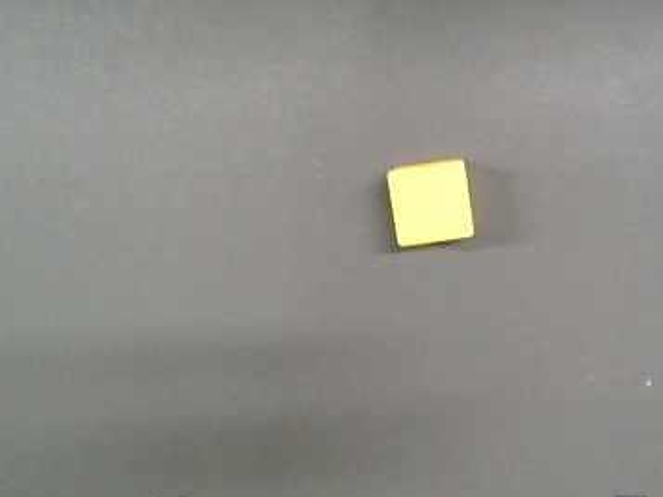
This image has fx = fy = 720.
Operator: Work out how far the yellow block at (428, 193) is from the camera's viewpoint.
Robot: 46.7cm
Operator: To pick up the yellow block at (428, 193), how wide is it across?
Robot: 5.1cm
